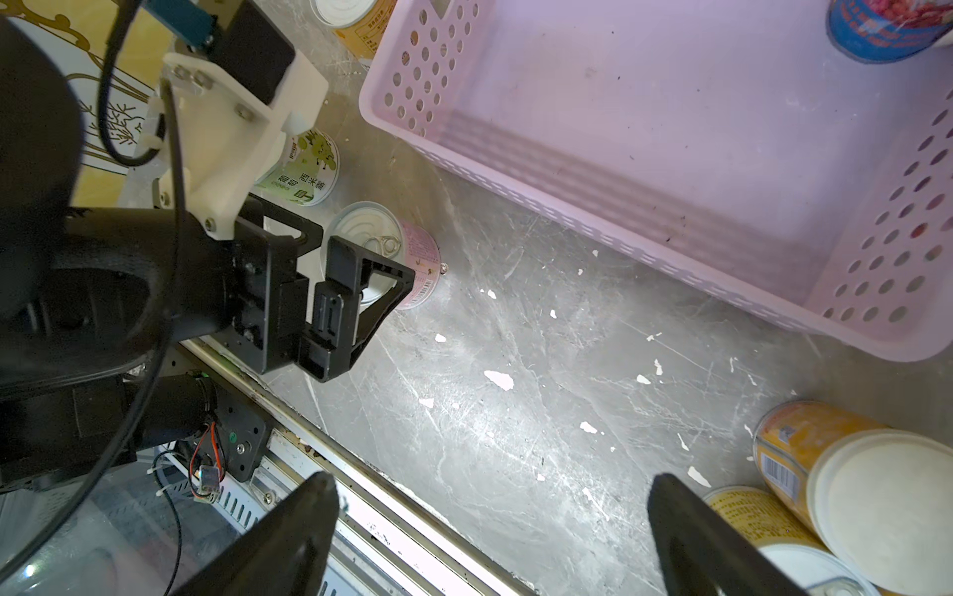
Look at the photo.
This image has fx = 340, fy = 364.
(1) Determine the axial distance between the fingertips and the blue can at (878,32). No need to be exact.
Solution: 19 cm forward.
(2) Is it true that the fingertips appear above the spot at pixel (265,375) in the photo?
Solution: No.
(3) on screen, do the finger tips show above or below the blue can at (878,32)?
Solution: The finger tips appear below the blue can at (878,32) in the 2D image.
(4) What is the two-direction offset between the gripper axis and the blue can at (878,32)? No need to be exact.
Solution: It's 24 cm to the right and 13 cm up in the gripper's frame.
